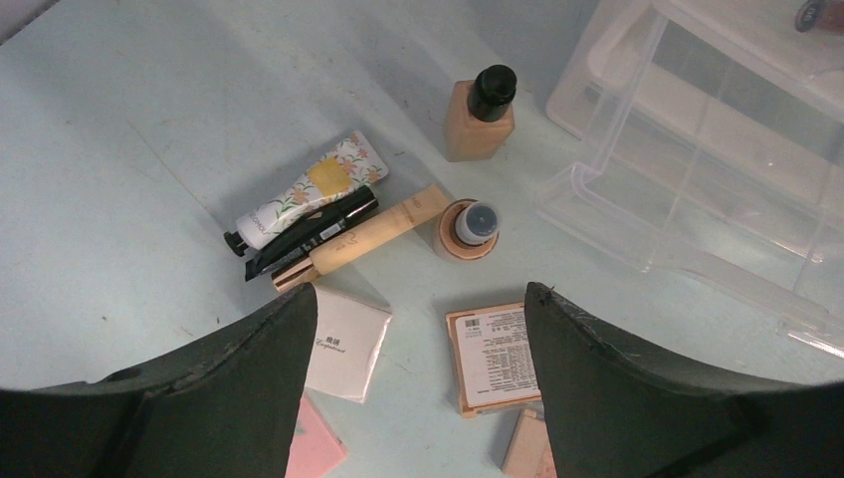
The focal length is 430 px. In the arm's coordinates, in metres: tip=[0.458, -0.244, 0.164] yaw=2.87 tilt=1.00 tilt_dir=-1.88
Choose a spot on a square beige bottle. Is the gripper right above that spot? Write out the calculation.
Square beige bottle: at (479, 117)
Spot straight below the gripper: (409, 292)
Gap right in the image ≈ 0.037 m
Gap up in the image ≈ 0.095 m
Image right, in the arm's axes = (cos(yaw), sin(yaw)) = (cos(2.87), sin(2.87)) = (-0.963, 0.268)
Image up, in the arm's axes = (-sin(yaw), cos(yaw)) = (-0.268, -0.963)
Move = gap right * image right + gap up * image up = 0.037 * (-0.963, 0.268) + 0.095 * (-0.268, -0.963) = (-0.061, -0.082) m
Target = tip + move = (0.458, -0.244) + (-0.061, -0.082) = (0.397, -0.326) m
Distance to move = sqrt((-0.061)^2 + (-0.082)^2) = 0.102 m
Lined up (within 0.02 m)? 0.102 >= 0.02, so no
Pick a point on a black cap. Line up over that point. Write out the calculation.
Black cap: at (494, 89)
Spot straight below the gripper: (409, 292)
Gap right in the image ≈ 0.040 m
Gap up in the image ≈ 0.102 m
Image right, in the arm's axes = (cos(yaw), sin(yaw)) = (cos(2.87), sin(2.87)) = (-0.963, 0.268)
Image up, in the arm's axes = (-sin(yaw), cos(yaw)) = (-0.268, -0.963)
Move = gap right * image right + gap up * image up = 0.040 * (-0.963, 0.268) + 0.102 * (-0.268, -0.963) = (-0.066, -0.088) m
Target = tip + move = (0.458, -0.244) + (-0.066, -0.088) = (0.392, -0.332) m
Distance to move = sqrt((-0.066)^2 + (-0.088)^2) = 0.110 m
Lined up already (within 0.02 m)? 0.110 >= 0.02, so no
